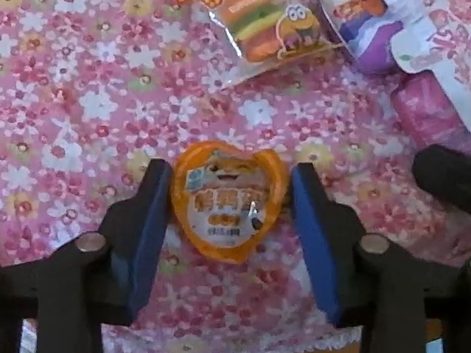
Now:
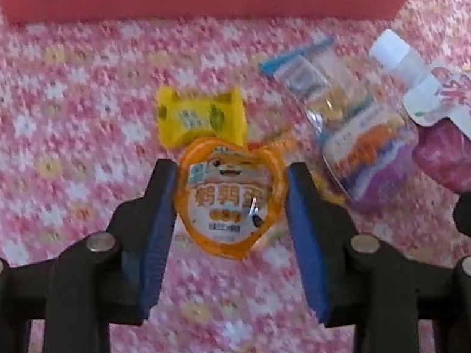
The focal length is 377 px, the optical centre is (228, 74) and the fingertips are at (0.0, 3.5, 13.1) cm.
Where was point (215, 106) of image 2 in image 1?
out of view
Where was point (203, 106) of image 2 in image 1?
out of view
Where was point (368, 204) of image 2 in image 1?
[373, 63]
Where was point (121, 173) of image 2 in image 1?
[84, 3]
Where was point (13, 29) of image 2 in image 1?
out of view
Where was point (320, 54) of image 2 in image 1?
out of view
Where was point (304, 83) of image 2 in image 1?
out of view
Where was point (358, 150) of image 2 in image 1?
out of view
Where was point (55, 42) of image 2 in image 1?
out of view
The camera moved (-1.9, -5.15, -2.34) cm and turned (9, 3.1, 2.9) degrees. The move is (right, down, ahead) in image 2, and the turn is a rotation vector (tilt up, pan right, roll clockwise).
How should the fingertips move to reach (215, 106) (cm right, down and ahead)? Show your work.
Match in image 1: out of view, so can't triangulate
Depth ≈ 18.6 cm
Right of the camera = (x - centre x) · depth / focal length = (215 - 228) · 18.6 / 377 = -0.6 cm
Down from the camera = (y - centre y) · depth / focal length = (106 - 74) · 18.6 / 377 = 1.6 cm
Offset = (right, down, depth) - fingertips = (-0.6, 1.6, 18.6) - (0.0, 3.5, 13.1) = (-0.6, -1.9, 5.5) cm
Between the fingers? no
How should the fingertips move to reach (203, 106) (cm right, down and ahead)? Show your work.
Match in image 1: out of view, so can't triangulate
Depth ≈ 18.5 cm
Right of the camera = (x - centre x) · depth / focal length = (203 - 228) · 18.5 / 377 = -1.2 cm
Down from the camera = (y - centre y) · depth / focal length = (106 - 74) · 18.5 / 377 = 1.6 cm
Offset = (right, down, depth) - fingertips = (-1.2, 1.6, 18.5) - (0.0, 3.5, 13.1) = (-1.2, -1.9, 5.4) cm
Between the fingers? no
